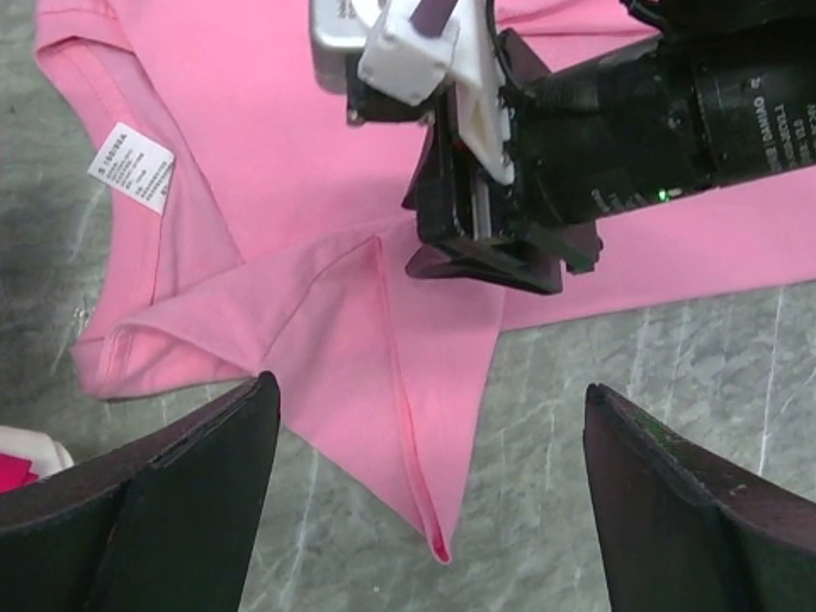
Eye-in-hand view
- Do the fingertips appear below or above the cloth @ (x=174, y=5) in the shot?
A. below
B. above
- A.
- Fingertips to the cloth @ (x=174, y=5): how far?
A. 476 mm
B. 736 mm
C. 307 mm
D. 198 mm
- C.
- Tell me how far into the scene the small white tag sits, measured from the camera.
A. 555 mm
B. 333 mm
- B.
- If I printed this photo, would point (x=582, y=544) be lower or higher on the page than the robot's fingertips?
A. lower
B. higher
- A.
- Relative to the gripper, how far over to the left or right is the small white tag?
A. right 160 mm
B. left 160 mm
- B.
